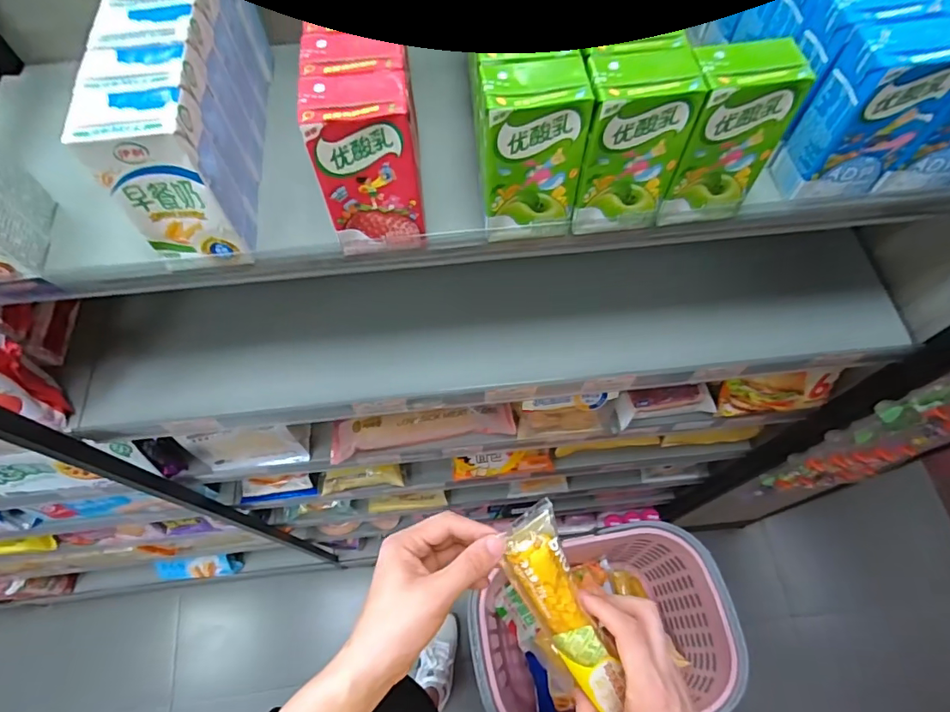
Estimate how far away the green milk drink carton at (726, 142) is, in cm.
34.5
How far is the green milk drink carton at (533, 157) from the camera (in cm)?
34.4
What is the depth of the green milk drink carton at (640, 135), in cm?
34.3
